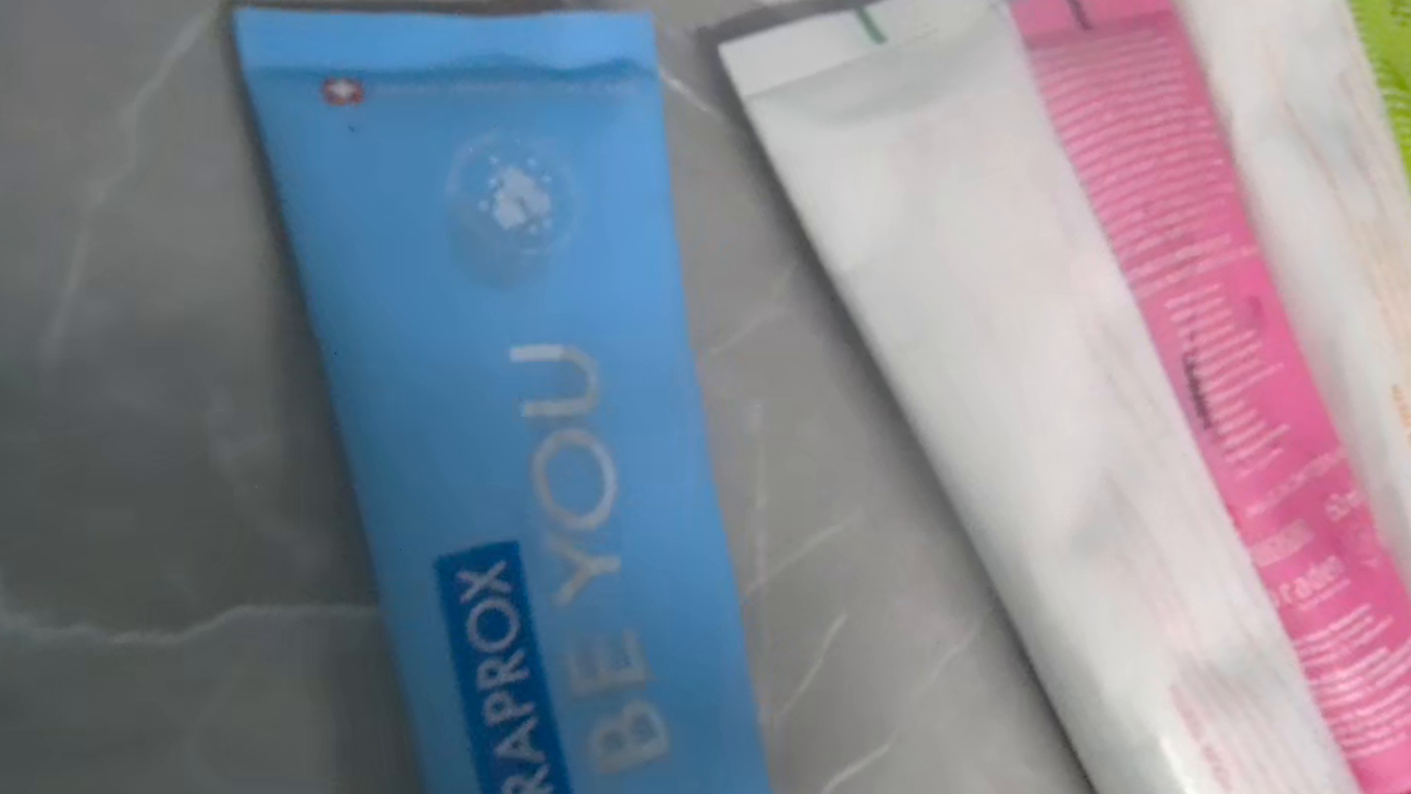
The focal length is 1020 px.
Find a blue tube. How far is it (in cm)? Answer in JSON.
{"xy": [558, 569], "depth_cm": 9.9}
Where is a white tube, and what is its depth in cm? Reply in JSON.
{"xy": [1065, 539], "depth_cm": 13.2}
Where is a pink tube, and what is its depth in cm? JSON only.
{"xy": [1255, 446], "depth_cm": 15.3}
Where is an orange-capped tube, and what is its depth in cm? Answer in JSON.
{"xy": [1349, 239], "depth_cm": 16.9}
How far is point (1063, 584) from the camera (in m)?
0.13
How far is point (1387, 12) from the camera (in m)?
0.21
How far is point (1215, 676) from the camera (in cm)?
13.4
